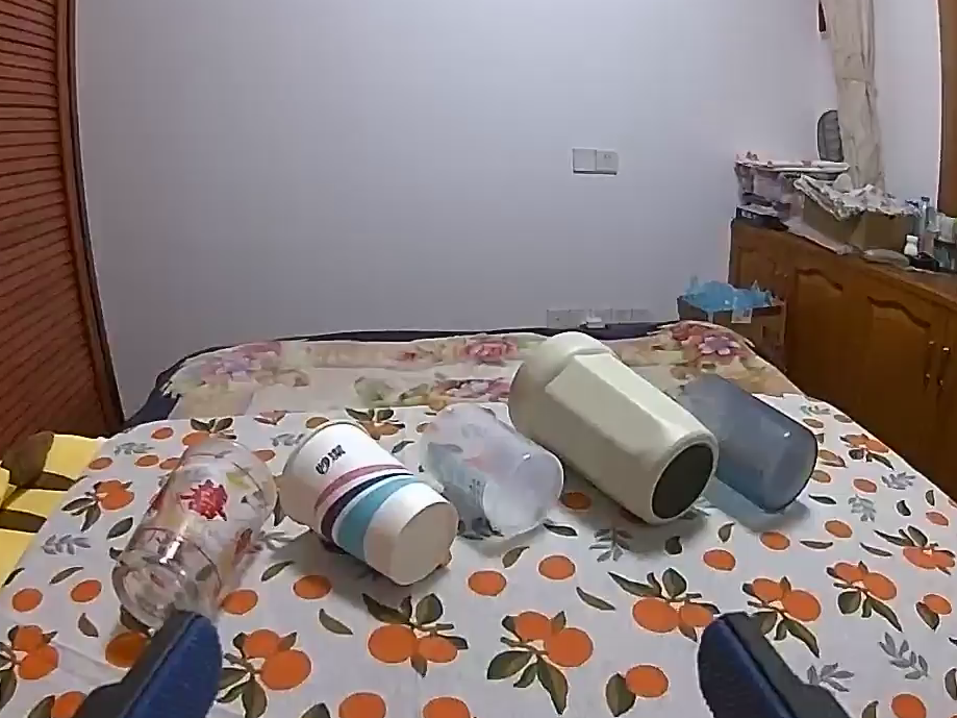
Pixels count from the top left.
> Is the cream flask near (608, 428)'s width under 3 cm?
no
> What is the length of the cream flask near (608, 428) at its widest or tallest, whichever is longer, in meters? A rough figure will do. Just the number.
0.15
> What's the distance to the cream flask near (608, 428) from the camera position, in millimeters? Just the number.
389
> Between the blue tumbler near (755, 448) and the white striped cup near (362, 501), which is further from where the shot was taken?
blue tumbler
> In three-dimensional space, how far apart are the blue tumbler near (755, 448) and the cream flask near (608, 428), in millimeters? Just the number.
104
